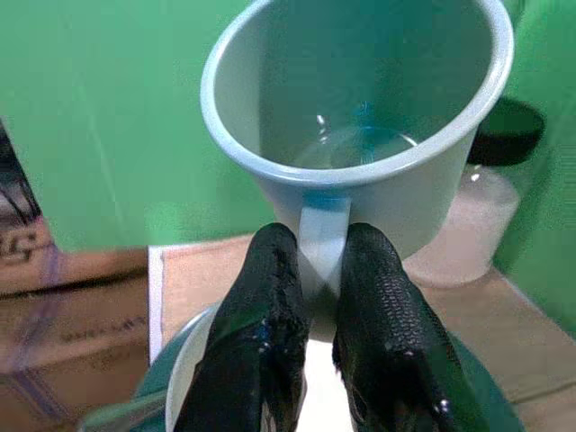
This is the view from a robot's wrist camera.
Has point column 510, row 354 got more than 70 cm of space between it and the camera? Answer yes or no. no
Where along the depth axis is point column 481, row 272, counting from the camera? 29.6 cm
Tell me whether point column 454, row 148 is closer to the camera than point column 157, row 131. Answer yes or no. yes
Depth to point column 355, row 55, please. 13.6 cm
